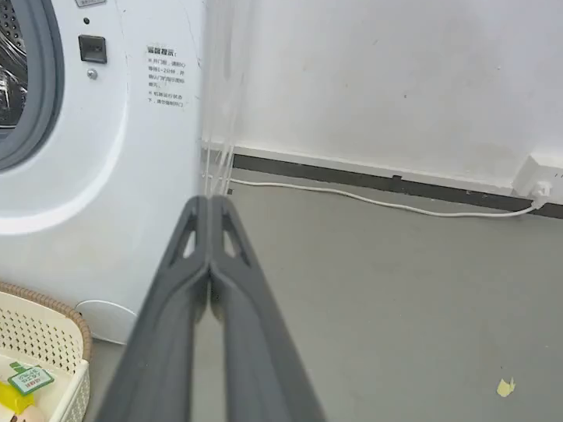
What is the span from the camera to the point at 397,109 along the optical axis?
869mm

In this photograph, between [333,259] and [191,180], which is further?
[333,259]

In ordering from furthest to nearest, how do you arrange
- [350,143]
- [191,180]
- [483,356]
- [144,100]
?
[350,143], [483,356], [191,180], [144,100]

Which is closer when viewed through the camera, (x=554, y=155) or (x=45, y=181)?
(x=45, y=181)

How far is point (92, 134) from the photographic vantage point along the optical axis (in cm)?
33.6

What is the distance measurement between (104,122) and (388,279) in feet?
2.116

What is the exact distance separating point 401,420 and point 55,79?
64.6cm

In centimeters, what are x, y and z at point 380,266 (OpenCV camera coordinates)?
(19.2, 10.9, 83.2)

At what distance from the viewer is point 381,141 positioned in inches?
36.25

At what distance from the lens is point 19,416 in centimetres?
42.6

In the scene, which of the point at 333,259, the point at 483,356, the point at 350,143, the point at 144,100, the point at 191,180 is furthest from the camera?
the point at 350,143

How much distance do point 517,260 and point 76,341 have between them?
0.881 m

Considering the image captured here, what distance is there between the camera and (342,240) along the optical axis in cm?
86.9

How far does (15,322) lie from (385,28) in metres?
0.816

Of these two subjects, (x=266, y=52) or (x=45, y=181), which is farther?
(x=266, y=52)

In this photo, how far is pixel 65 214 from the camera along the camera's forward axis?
1.273ft

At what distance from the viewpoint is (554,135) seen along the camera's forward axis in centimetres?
90.5

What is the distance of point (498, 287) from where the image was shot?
2.793 ft

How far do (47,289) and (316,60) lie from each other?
659 millimetres

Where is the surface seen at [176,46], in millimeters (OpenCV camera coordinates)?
(-76, -122, 264)

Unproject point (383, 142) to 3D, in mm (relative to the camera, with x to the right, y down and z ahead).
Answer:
(226, -158, 923)

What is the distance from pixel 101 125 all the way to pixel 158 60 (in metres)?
0.102

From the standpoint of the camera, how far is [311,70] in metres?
0.812
